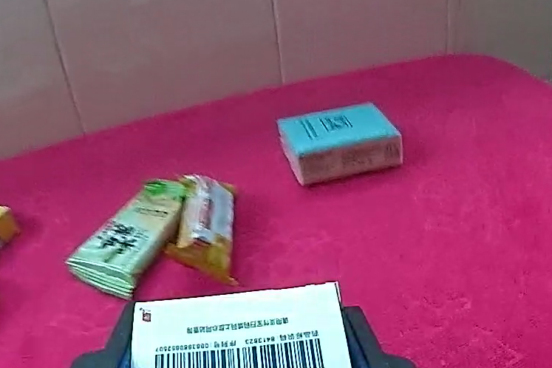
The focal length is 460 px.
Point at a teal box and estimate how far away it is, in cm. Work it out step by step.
Location: (329, 144)
Edges: (285, 154), (397, 130)
Span in the image = √((397 − 285)² + (154 − 130)²) = 115 px
Actual span ≈ 7.6 cm
Depth = focal length × actual span / span in the image = 460 × 7.6 / 115 = 30.4 cm
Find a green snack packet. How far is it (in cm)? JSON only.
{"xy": [112, 261], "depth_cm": 25.0}
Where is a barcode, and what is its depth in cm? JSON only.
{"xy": [292, 355], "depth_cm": 9.1}
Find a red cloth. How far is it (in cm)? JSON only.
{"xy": [535, 258], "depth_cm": 21.4}
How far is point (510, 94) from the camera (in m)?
0.363
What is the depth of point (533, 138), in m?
0.302
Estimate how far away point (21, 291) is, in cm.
25.4
